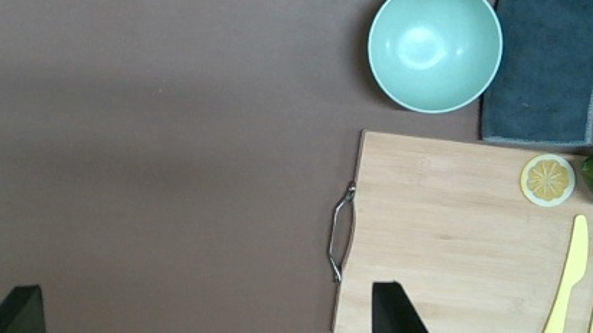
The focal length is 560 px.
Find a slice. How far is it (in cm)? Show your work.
Location: (547, 177)
Endpoints: (520, 180), (575, 180)
Apparent span = 575 - 520 = 55 px
Actual span ≈ 6.0 cm
Distance from the camera = focal length * actual span / apparent span = 560 * 6.0 / 55 = 61.1 cm
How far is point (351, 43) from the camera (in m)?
0.601
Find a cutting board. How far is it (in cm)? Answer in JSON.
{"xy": [445, 227], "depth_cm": 61.0}
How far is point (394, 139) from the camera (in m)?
0.603
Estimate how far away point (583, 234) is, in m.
0.608
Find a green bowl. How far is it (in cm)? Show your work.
Location: (435, 45)
Endpoints: (369, 45), (501, 45)
Apparent span = 501 - 369 = 132 px
Actual span ≈ 13.0 cm
Distance from the camera = focal length * actual span / apparent span = 560 * 13.0 / 132 = 55.2 cm
